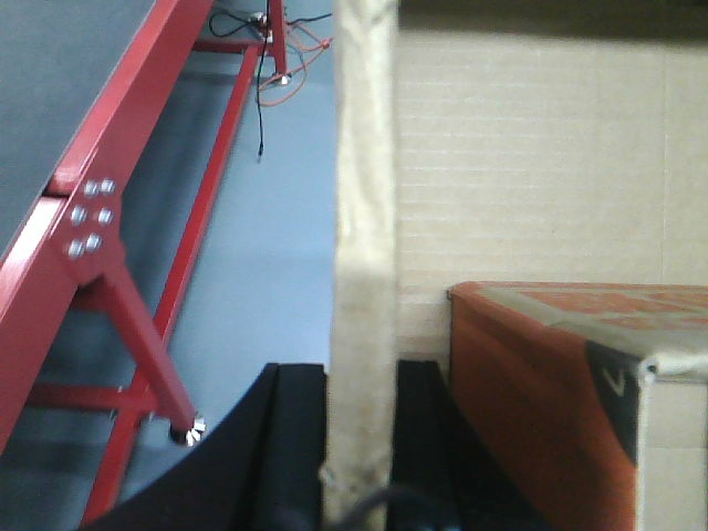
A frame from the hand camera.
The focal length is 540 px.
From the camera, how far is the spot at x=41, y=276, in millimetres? Approximately 599 millimetres
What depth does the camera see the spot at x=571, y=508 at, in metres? Approximately 0.158 metres
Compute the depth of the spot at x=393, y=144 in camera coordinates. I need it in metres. Approximately 0.084 metres
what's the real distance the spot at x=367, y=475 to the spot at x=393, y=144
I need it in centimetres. Approximately 4.9 centimetres
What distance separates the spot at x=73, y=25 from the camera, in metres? Approximately 0.777 metres
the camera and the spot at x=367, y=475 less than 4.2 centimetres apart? No
